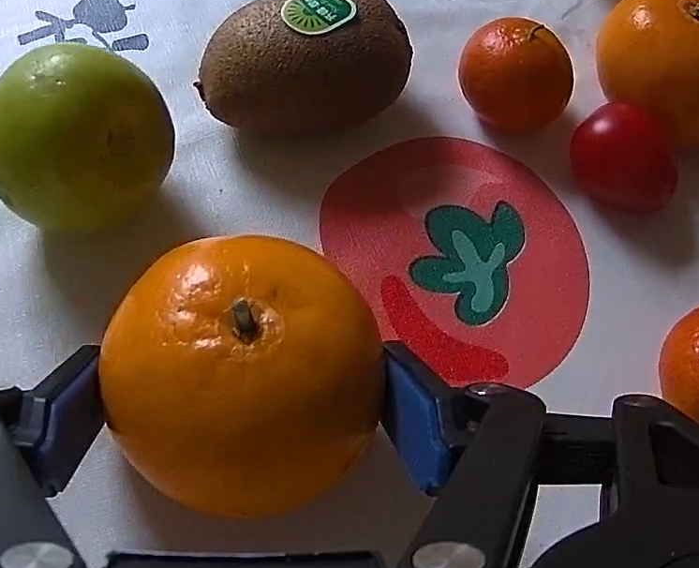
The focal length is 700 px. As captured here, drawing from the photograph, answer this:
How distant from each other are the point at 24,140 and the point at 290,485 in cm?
10.5

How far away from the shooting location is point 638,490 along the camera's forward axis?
79mm

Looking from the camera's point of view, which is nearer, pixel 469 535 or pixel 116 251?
pixel 469 535

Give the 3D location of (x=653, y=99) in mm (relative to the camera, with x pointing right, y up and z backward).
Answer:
(96, 54, -198)

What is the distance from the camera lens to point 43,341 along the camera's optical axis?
6.86 inches

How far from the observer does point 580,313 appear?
0.620 ft

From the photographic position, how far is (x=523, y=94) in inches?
7.95

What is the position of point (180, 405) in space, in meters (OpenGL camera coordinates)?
(-0.029, -0.022, -0.119)

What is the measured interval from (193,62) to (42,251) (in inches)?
3.40

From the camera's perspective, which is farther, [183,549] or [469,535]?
[183,549]

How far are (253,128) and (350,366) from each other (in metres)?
0.10

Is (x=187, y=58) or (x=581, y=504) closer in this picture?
(x=581, y=504)

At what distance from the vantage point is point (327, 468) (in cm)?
12.7

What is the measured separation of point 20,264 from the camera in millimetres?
185

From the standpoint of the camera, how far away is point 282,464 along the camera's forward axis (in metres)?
0.12

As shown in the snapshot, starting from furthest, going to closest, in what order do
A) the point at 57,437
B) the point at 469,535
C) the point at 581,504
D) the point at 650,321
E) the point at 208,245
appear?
the point at 650,321 > the point at 581,504 > the point at 208,245 > the point at 57,437 > the point at 469,535

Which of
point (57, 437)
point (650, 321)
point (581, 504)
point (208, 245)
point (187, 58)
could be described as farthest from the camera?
point (187, 58)

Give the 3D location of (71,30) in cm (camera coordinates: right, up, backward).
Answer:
(-10.3, 9.4, -23.4)

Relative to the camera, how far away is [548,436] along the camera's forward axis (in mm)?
99

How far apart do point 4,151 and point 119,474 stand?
0.09 m

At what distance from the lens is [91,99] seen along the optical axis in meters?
0.16

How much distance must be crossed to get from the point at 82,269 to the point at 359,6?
0.362ft

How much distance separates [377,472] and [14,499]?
10.6 centimetres
